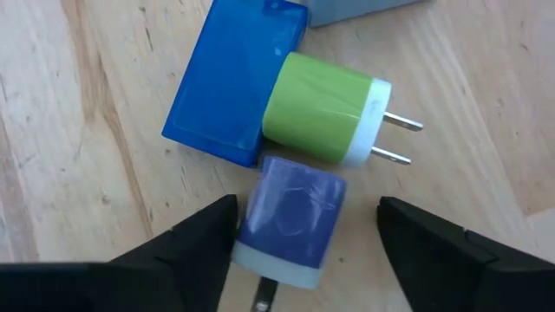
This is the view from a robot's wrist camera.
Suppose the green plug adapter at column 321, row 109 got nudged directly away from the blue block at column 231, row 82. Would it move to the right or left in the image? right
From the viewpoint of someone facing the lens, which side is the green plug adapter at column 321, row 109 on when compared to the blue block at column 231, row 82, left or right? left
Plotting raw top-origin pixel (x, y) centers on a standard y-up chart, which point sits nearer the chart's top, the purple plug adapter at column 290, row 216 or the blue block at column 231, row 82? the purple plug adapter
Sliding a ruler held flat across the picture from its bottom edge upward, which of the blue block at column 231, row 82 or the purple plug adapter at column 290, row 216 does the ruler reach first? the purple plug adapter
